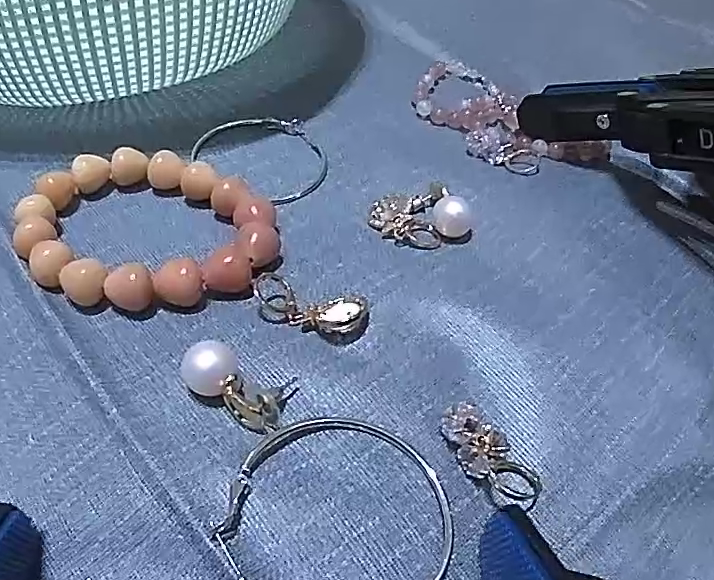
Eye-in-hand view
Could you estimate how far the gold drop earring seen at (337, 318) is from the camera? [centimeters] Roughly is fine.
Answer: 14 centimeters
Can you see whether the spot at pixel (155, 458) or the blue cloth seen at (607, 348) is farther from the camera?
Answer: the blue cloth seen at (607, 348)
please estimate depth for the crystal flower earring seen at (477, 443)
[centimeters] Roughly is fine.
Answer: 13 centimeters
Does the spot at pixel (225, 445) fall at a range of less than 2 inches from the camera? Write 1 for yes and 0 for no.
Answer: 0
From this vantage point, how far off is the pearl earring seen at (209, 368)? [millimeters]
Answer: 123 millimeters
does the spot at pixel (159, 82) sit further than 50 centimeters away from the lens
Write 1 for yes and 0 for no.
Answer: 0
